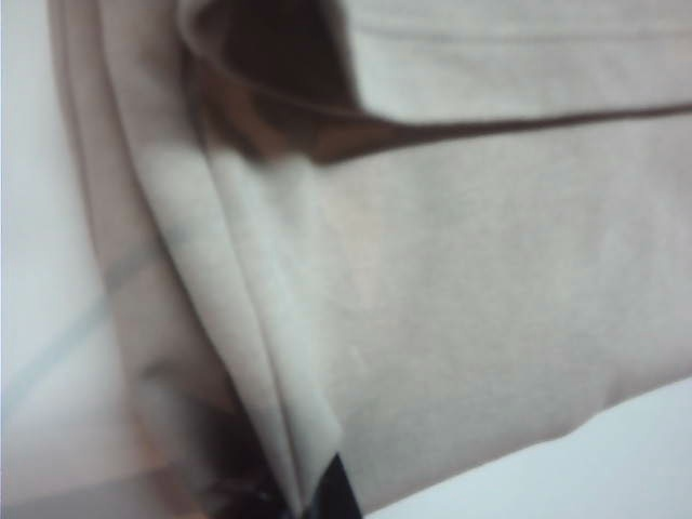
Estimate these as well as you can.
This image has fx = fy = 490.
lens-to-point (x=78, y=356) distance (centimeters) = 9.9
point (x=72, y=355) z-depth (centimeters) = 9.9
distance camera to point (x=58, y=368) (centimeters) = 9.8
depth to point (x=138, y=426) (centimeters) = 10.4
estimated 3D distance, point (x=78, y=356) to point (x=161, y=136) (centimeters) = 4.8
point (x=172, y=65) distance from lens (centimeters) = 10.2
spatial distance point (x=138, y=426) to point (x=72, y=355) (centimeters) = 2.0
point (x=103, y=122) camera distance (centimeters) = 9.9
